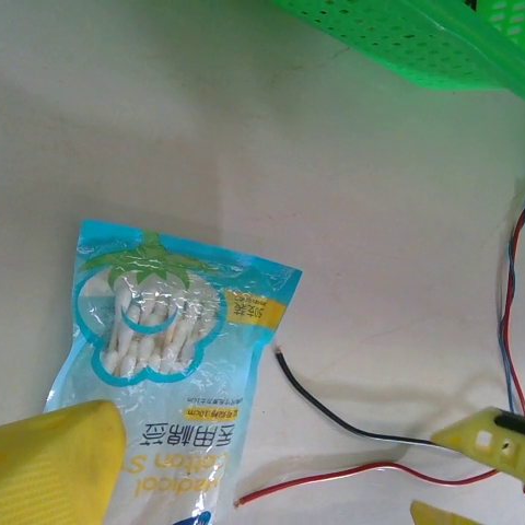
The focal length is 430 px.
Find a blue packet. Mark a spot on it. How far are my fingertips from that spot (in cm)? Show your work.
Where the fingertips would meet: pixel (329, 421), depth ≈ 9.4 cm
Blue packet: pixel (176, 316), depth ≈ 18.1 cm
Forward = object depth − fingertip depth = 18.1 − 9.4 = 8.7 cm
Right of the fingertips ≈ -6.3 cm
Down from the fingertips ≈ -1.2 cm
Straight-line distance = √(forward² + right² + down²) = √(8.7² + (-6.3)² + (-1.2)²) = 10.8 cm
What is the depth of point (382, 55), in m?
0.211
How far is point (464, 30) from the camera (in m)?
0.133
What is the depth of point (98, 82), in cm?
16.9
